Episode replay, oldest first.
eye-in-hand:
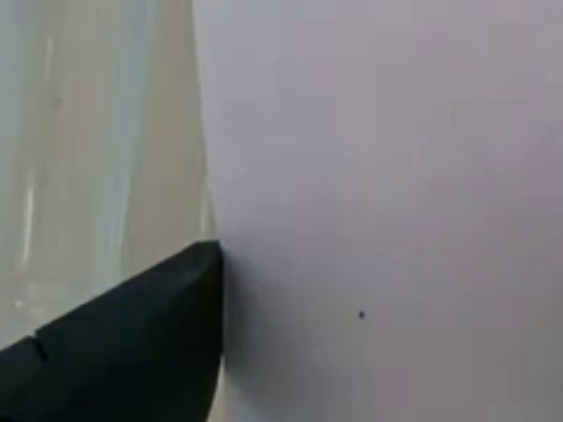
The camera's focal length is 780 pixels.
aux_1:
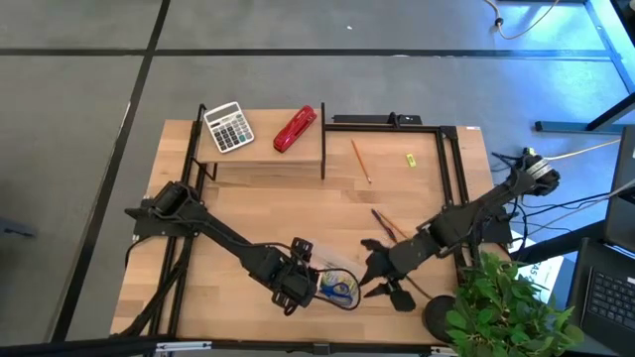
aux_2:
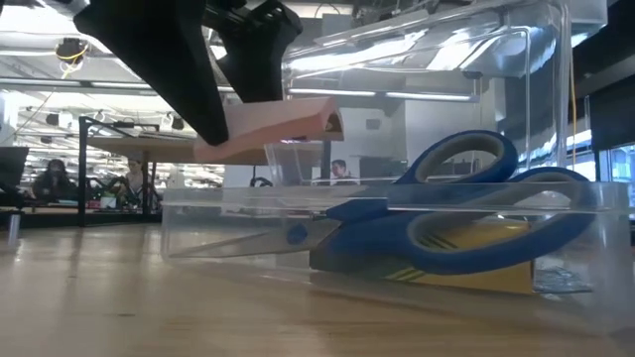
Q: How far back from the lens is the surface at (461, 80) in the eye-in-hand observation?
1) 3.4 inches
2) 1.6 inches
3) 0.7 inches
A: 1
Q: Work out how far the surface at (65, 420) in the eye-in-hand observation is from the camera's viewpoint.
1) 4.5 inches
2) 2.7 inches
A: 2
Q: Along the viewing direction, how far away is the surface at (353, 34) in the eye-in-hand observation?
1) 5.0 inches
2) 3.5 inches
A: 2
